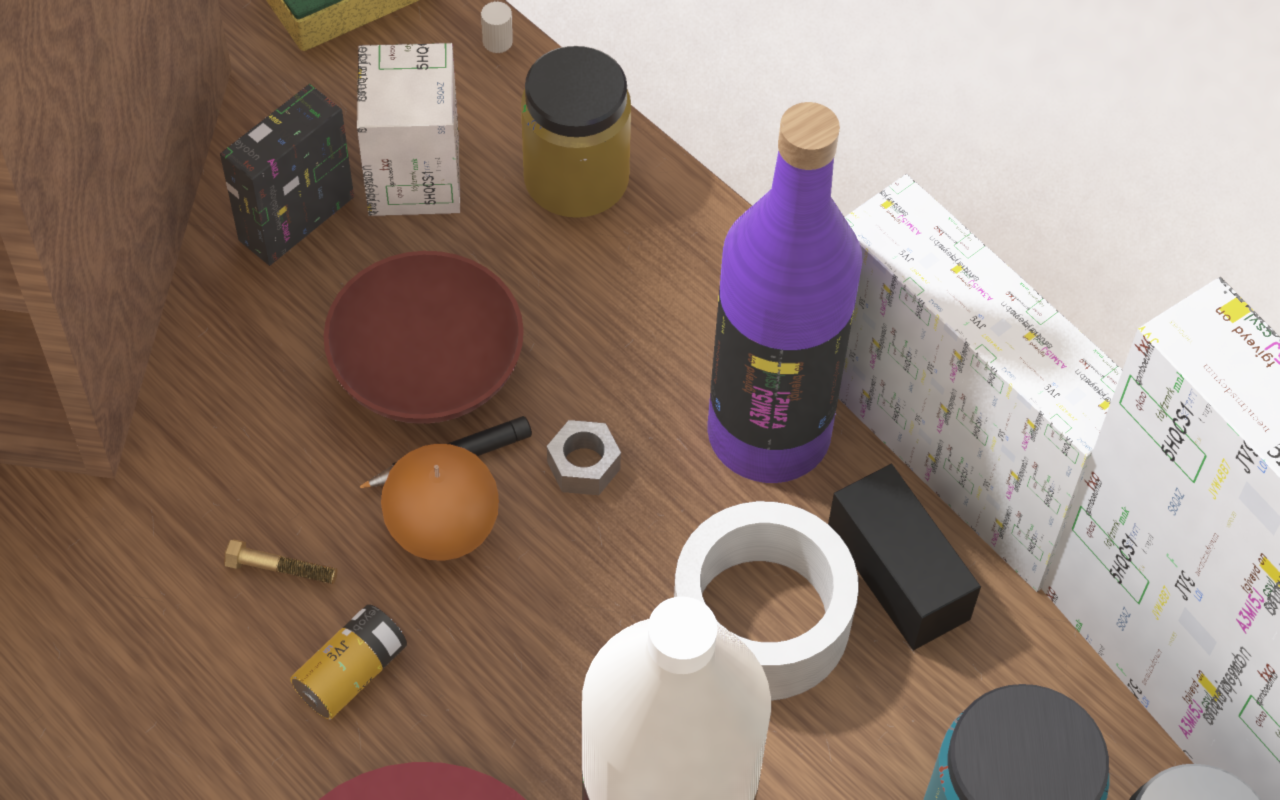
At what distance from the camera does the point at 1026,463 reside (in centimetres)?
131.7

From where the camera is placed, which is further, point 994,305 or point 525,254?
point 525,254

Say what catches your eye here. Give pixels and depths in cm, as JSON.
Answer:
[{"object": "bottle", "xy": [674, 711], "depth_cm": 105.9}]

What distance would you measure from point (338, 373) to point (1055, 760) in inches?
19.20

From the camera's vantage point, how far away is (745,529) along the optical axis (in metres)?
1.367

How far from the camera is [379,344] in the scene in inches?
57.97

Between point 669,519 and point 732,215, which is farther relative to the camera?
point 732,215

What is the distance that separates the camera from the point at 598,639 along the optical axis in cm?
137.6

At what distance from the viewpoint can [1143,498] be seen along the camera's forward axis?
1.237 meters

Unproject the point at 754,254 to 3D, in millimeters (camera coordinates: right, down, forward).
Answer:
(61, -77, 1263)

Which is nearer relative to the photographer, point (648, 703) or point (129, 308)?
point (648, 703)

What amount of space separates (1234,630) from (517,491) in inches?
17.09

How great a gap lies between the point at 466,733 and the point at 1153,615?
15.26 inches

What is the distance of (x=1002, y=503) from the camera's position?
1.368 metres

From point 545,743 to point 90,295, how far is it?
1.174ft

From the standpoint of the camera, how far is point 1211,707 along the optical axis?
4.234ft

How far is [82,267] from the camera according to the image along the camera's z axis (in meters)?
1.304

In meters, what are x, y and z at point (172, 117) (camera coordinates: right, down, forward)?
(-0.286, -0.173, 1.452)
